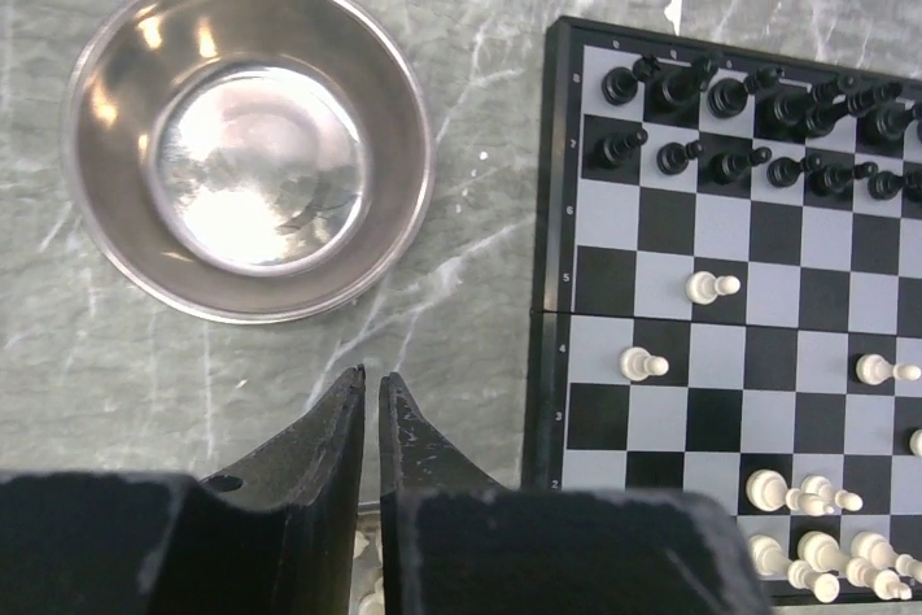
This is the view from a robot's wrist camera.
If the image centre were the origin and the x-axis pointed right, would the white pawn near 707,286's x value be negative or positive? Positive
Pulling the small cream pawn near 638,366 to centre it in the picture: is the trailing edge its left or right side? Right
